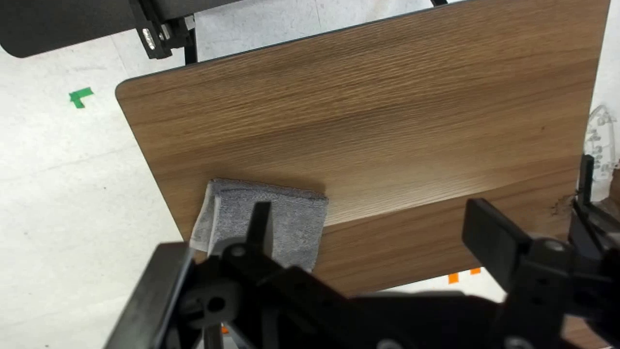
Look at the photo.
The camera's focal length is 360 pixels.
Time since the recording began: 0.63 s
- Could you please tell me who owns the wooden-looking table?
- The photo can't show that.
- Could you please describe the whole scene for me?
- The camera looks down at a brown surface with a wood-grain pattern, set above a pale floor. Something made of fabric lies folded near the lower left, and black gripper parts fill the bottom of the view. Small pieces of green and orange tape are visible around the surface, and part of a dark panel shows at the top left.
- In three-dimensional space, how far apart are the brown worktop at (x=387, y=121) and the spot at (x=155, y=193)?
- Roughly 965 mm
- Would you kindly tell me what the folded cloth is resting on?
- The brown wood-grain surface.
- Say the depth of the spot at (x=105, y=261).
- Roughly 1303 mm
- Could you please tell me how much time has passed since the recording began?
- 0.63 seconds have passed since the recording began.
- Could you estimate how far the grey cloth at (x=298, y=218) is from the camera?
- Roughly 510 mm
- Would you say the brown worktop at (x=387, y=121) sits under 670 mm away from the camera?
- Yes
